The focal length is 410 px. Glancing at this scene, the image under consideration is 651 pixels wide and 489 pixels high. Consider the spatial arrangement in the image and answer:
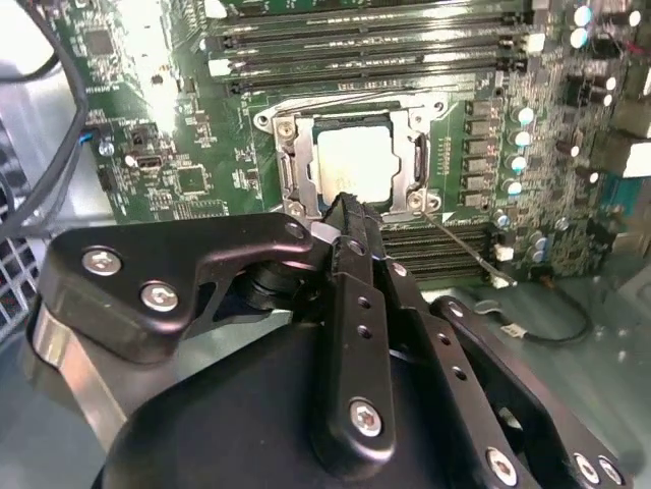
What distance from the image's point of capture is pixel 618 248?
0.756 ft

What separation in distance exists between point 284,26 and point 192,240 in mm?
147

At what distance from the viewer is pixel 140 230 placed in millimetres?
81

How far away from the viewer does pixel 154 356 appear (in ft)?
0.222

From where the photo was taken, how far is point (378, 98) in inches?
8.27

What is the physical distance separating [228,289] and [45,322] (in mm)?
44

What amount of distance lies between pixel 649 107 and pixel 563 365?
0.135 metres

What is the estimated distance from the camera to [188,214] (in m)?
0.240

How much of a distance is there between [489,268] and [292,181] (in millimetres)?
132

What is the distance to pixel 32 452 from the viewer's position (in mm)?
190

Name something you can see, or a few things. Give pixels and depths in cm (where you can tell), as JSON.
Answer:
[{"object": "thin wire locking lever", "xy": [480, 259]}, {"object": "cpu cover", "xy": [419, 168], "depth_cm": 22.6}]

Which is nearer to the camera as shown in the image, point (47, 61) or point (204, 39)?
point (204, 39)

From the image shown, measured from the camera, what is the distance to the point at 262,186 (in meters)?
0.233

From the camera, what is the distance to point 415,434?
72mm

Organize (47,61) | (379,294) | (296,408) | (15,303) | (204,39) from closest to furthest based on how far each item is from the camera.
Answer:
(296,408)
(379,294)
(204,39)
(47,61)
(15,303)

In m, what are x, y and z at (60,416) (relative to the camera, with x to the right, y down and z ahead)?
(-0.134, 0.089, 0.204)

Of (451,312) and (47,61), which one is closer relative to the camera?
(451,312)

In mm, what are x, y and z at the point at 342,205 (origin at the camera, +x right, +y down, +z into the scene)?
(7, -14, 155)
